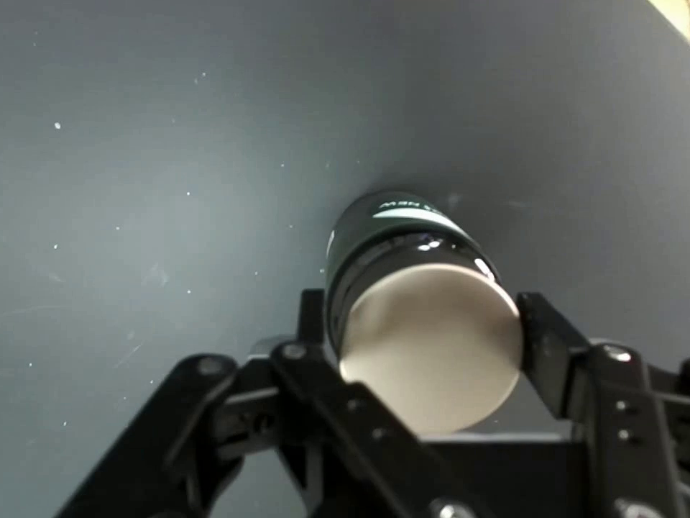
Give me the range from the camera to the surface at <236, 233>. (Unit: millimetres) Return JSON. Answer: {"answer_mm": 265}
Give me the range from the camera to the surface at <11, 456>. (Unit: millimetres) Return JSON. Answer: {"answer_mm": 297}
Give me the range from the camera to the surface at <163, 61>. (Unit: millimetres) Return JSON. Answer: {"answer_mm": 242}
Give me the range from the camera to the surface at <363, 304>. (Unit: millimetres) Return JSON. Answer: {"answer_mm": 152}
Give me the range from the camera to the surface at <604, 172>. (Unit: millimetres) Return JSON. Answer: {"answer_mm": 261}
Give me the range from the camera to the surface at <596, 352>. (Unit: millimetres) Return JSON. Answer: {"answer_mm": 125}
